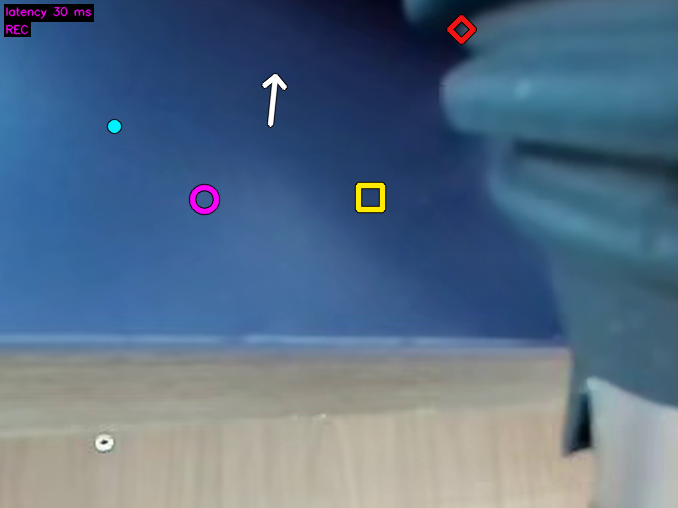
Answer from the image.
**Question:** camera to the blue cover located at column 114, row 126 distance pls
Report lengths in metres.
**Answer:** about 0.069 m

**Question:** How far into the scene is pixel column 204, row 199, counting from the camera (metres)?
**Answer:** about 0.070 m

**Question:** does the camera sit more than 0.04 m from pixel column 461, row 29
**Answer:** yes

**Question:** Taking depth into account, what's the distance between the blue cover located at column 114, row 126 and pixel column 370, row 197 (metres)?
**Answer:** about 0.036 m

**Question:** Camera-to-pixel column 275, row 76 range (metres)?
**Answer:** about 0.082 m

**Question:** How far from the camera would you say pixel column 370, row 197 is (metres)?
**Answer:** about 0.080 m

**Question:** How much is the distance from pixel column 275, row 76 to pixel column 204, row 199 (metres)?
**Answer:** about 0.024 m

